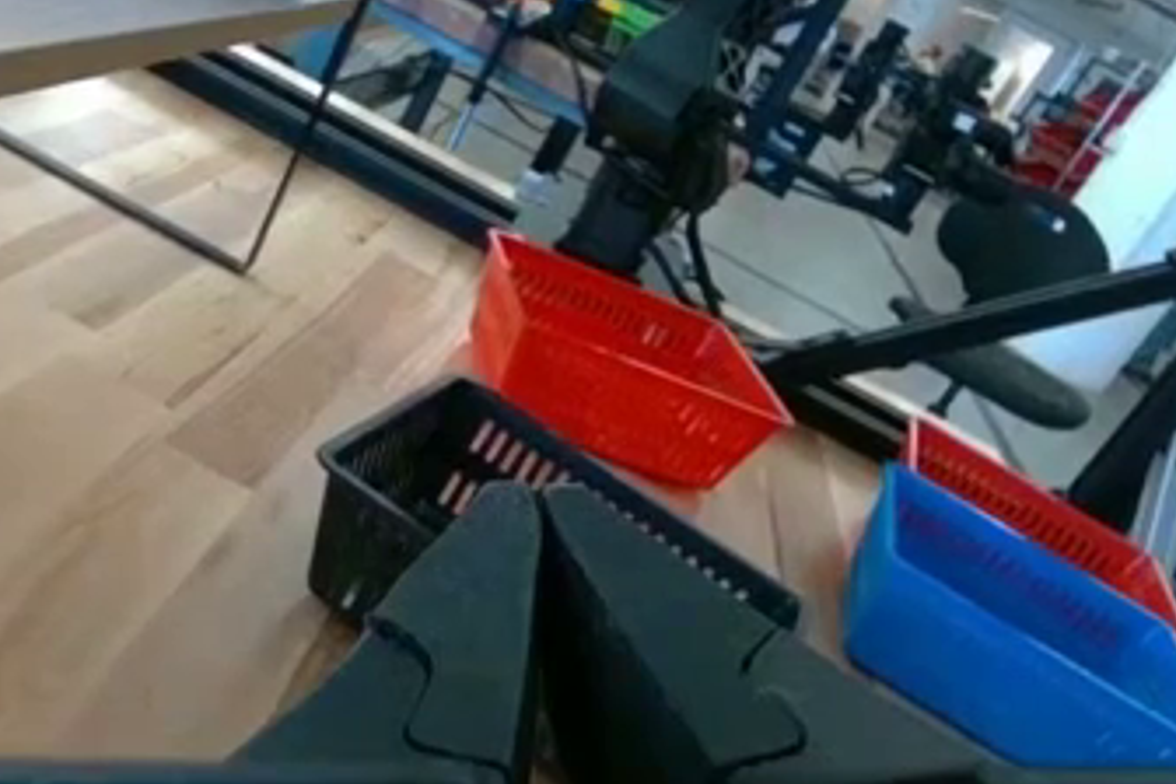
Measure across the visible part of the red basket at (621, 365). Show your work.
Physical size ~ 15.8 cm
Edges: (478, 308), (766, 436)
Size in pixels = sqrt((766 - 478)**2 + (436 - 308)**2) = 315 px
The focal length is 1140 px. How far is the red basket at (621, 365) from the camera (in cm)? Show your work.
Depth = focal length * physical size / size in pixels = 1140 * 15.8 / 315 = 57.2 cm
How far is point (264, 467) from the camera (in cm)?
42.4
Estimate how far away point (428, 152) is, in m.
0.838
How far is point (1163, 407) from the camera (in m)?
0.701
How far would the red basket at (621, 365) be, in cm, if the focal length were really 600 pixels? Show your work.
Depth = focal length * physical size / size in pixels = 600 * 15.8 / 315 = 30.1 cm
